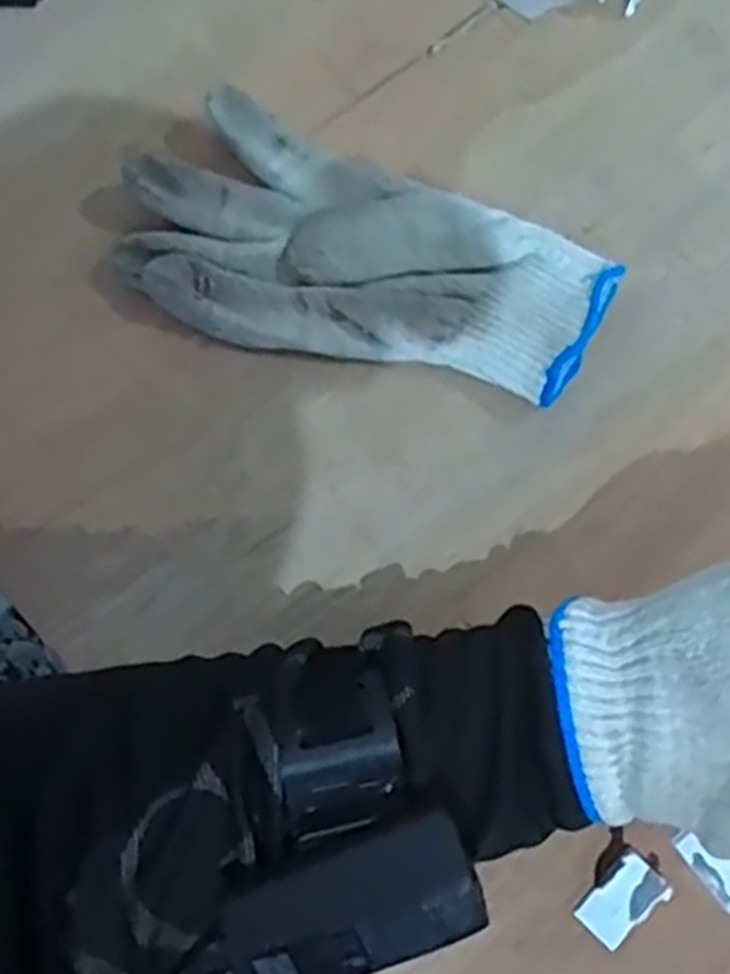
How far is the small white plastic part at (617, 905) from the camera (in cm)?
32.5
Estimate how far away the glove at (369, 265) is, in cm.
40.9
